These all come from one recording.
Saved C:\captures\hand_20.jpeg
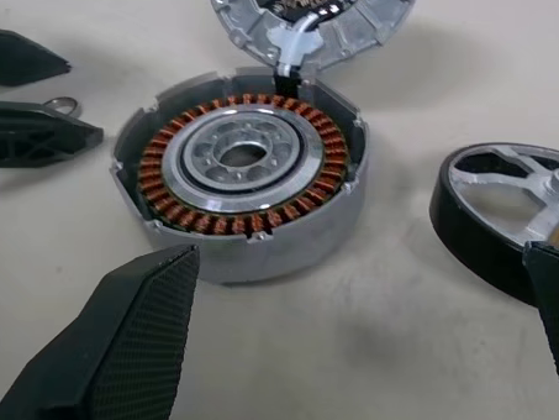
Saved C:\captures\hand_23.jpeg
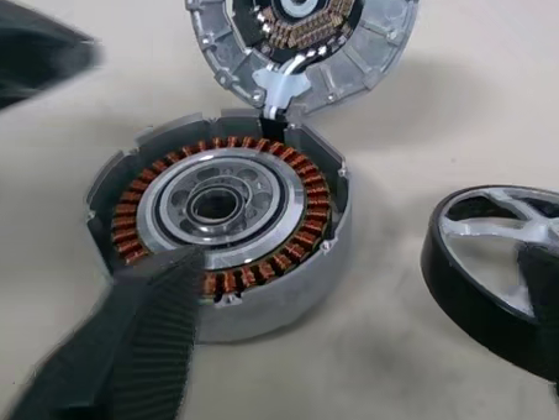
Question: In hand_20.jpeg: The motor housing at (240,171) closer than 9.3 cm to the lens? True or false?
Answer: false

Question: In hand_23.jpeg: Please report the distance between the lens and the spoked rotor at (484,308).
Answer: approximately 13.0 cm

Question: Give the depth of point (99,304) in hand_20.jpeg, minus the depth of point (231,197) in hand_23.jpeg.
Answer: -9.9 cm

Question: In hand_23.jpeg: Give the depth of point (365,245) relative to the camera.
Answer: approximately 18.3 cm

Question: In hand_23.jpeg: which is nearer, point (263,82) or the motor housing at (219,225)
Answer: the motor housing at (219,225)

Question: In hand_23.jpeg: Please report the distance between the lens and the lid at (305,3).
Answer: approximately 18.5 cm

